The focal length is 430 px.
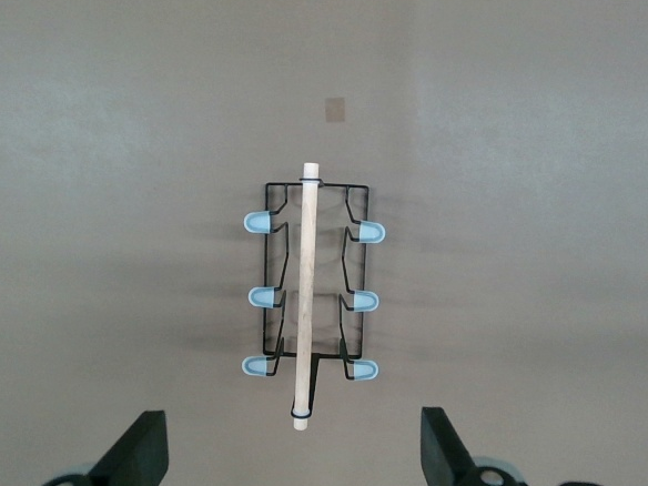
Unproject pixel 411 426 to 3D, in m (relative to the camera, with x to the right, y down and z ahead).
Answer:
(0.119, 0.252, 0.580)

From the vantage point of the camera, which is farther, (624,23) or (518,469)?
(518,469)

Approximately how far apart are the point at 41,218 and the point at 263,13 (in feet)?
1.283

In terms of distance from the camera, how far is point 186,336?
0.577 m

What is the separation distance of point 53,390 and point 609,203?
78.4cm

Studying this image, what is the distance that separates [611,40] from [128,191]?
628mm

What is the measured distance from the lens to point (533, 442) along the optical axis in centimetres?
57.6

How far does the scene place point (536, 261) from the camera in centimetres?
55.1

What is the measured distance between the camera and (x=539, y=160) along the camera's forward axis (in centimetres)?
53.8

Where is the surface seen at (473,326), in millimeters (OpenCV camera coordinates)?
(197, 111, 563)

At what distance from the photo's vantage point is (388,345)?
0.569m

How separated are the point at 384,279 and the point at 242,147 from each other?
24.9 cm

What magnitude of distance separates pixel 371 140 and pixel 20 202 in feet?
1.534

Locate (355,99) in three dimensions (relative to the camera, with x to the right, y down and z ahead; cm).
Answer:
(3.9, -17.8, 53.8)

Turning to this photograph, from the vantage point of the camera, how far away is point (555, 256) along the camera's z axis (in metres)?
0.550

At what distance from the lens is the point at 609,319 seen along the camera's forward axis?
0.556 m

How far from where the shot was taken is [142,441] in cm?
12.9

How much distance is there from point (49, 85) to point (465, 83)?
0.524m

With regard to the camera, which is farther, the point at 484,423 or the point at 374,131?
the point at 484,423

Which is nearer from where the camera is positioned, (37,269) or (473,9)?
(473,9)

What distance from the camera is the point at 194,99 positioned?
544 millimetres
